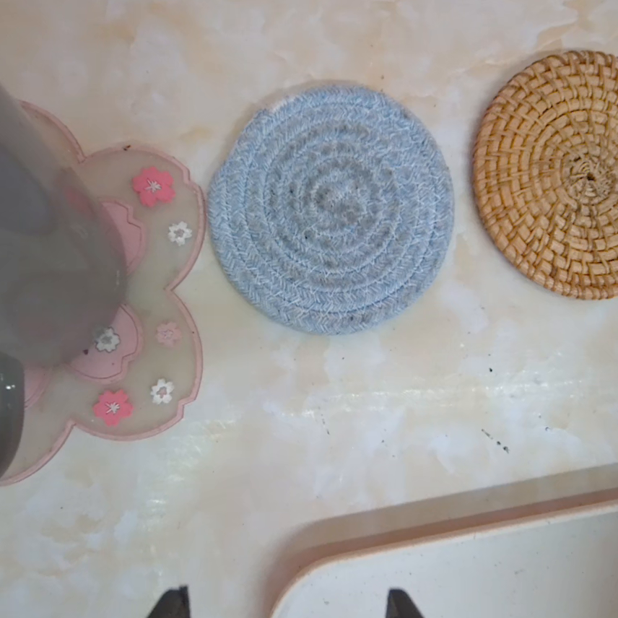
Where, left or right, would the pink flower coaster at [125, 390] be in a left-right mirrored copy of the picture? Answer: right
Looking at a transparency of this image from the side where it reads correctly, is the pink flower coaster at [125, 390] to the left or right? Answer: left
